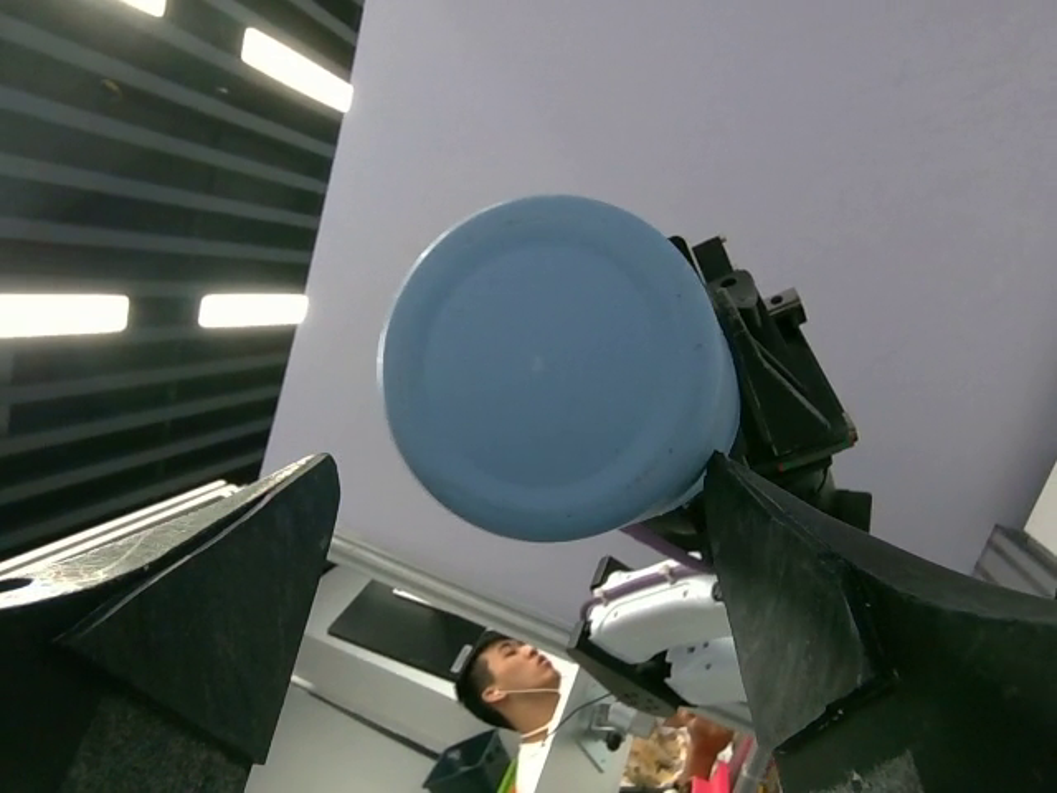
Query: Give me the depth of the blue tumbler.
Result: About 12.3 cm.
Query: Wider than 20 cm? I mean the blue tumbler.
Result: No.
